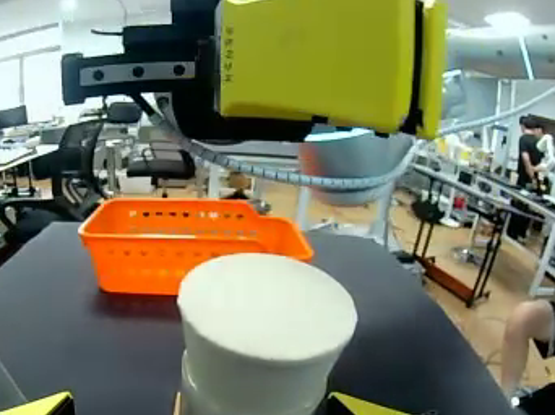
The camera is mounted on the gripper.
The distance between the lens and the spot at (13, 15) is 312.1 centimetres.
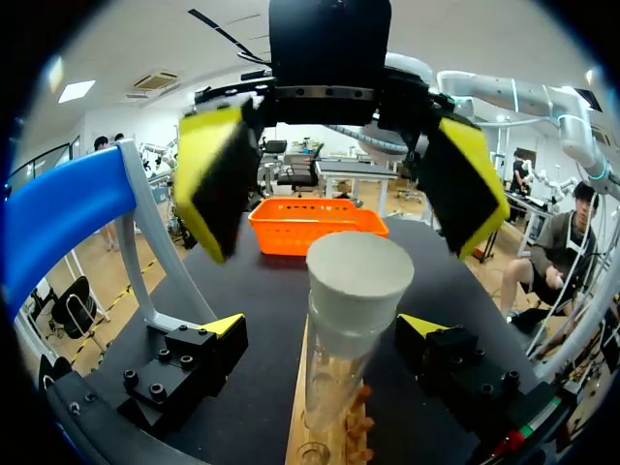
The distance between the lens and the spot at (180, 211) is 6.1 centimetres.
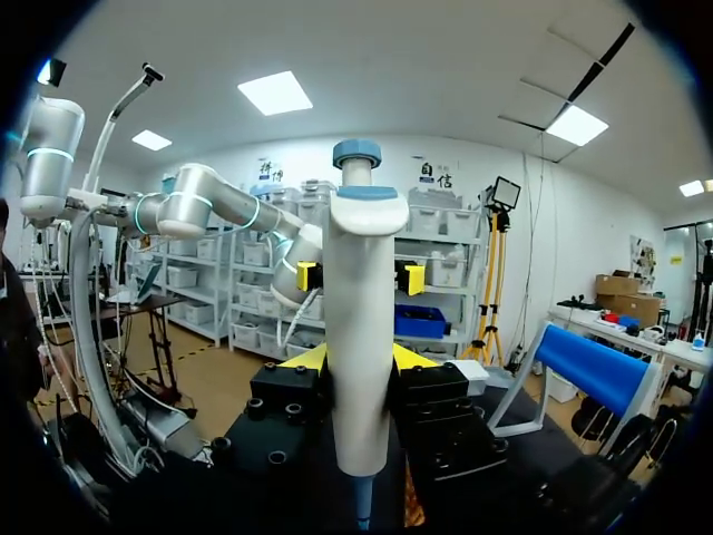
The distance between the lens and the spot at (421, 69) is 135.4 centimetres.
